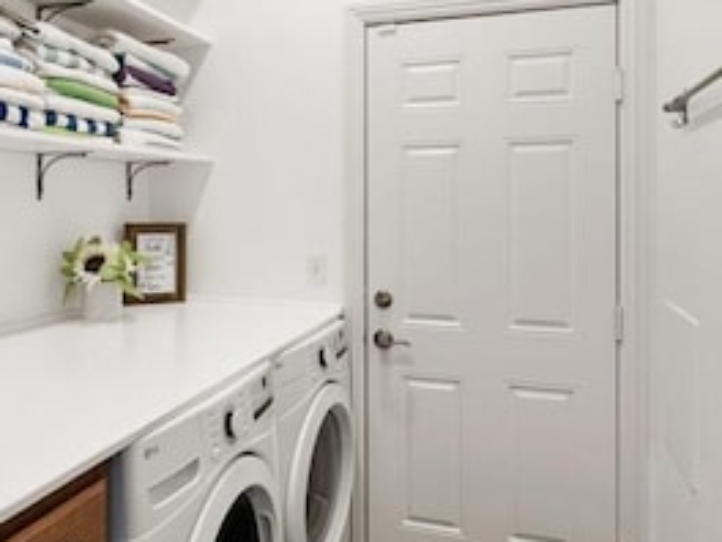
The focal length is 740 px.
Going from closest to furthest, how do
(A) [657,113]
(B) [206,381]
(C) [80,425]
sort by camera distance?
(C) [80,425]
(B) [206,381]
(A) [657,113]

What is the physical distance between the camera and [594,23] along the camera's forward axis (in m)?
2.38

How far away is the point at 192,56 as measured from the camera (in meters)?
2.65

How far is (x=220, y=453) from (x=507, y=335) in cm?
129

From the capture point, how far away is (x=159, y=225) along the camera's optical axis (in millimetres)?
2631

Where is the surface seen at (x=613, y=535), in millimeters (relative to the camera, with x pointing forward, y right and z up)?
(2475, 752, -796)

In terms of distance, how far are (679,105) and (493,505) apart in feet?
4.57

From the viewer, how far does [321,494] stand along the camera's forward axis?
2.39 meters

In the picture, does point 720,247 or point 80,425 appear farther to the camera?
point 720,247

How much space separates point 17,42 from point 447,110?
1368 millimetres

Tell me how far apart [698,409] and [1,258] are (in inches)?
69.8

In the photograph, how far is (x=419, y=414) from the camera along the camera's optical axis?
259 cm

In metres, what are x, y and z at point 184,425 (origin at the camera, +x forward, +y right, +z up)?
(1.32, -0.32, -0.27)

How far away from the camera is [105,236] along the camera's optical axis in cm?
248

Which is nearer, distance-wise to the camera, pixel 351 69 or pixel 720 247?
pixel 720 247

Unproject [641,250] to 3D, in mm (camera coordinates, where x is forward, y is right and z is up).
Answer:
(2385, 830, 74)

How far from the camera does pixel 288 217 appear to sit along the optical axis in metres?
2.62

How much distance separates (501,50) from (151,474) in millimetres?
1797

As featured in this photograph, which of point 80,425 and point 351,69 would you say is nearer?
point 80,425

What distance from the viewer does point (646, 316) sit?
2.40 metres

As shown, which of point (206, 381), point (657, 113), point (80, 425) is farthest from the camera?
point (657, 113)

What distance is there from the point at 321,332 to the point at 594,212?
0.93 m

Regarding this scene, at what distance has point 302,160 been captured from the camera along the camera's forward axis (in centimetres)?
260
